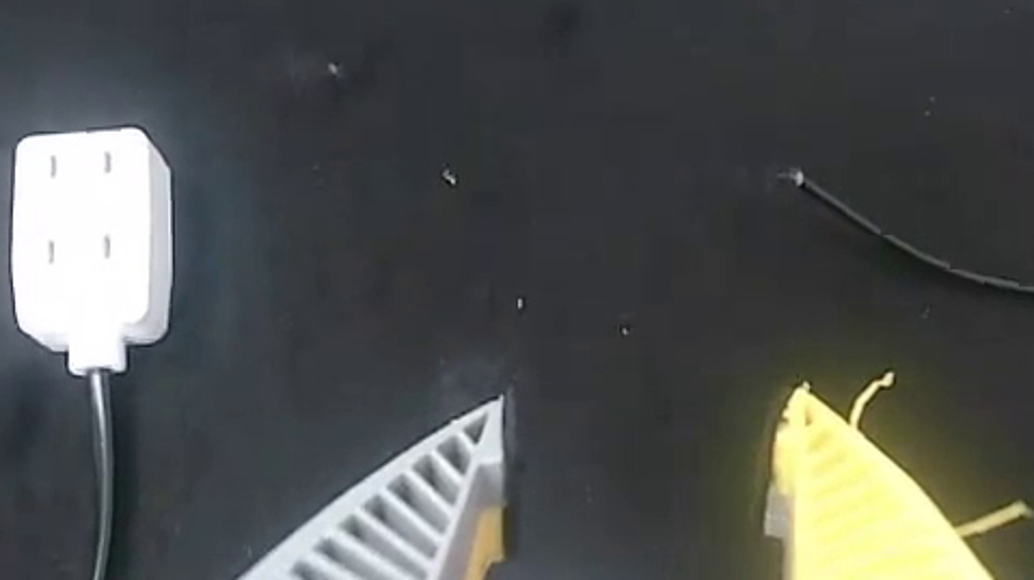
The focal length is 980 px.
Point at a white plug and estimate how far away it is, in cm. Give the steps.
Position in the image: (89, 208)
Opposite edges: (91, 132), (91, 369)
Span in the image = 369 - 132 = 237 px
True span ≈ 5.9 cm
Distance = focal length × true span / span in the image = 980 × 5.9 / 237 = 24.4 cm
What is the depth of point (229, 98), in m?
0.278
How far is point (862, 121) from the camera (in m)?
0.292
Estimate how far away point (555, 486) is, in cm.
23.6
